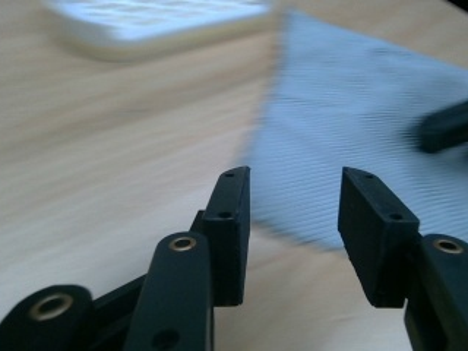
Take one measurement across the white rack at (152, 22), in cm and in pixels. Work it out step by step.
Actual span ≈ 14.6 cm
Edge pixels: (54, 30), (259, 30)
Apparent span = 259 − 54 = 205 px
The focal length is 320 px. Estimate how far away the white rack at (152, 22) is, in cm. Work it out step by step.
Distance = focal length × actual span ÷ apparent span = 320 × 14.6 ÷ 205 = 22.8 cm
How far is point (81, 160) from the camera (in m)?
0.155
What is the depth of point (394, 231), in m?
0.072
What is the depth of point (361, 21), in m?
0.327
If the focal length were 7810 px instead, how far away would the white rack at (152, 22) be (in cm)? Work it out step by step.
Distance = focal length × actual span ÷ apparent span = 7810 × 14.6 ÷ 205 = 556.2 cm
